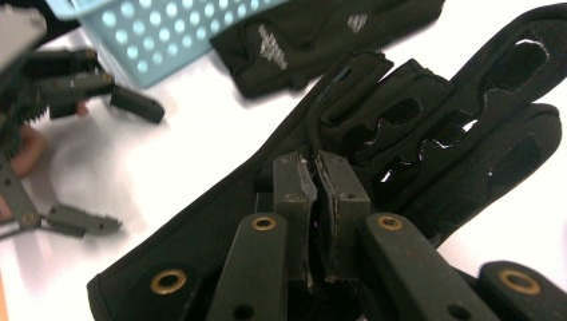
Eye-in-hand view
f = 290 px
Operator: From where this photo was taken, how far away is the blue basket at (167, 26)? Use a full sentence.
Robot: Along the camera's viewing axis, the blue basket at (167, 26) is 24.3 cm out.
Operator: So how far away from us is the point at (508, 79) in this picture? Use a full sentence.
Robot: Measured from the camera, the point at (508, 79) is 9.6 cm away.
Operator: What's the additional depth of the point at (173, 197) compared with the point at (515, 59)? Use a full sentence.
Robot: Relative to the camera, the point at (173, 197) is deeper than the point at (515, 59) by 11.5 cm.
Operator: Is it the point at (498, 114) or the point at (277, 221) that's farther from the camera? Use a full sentence.
Robot: Comparing the point at (498, 114) with the point at (277, 221), the object at greater depth is the point at (498, 114).
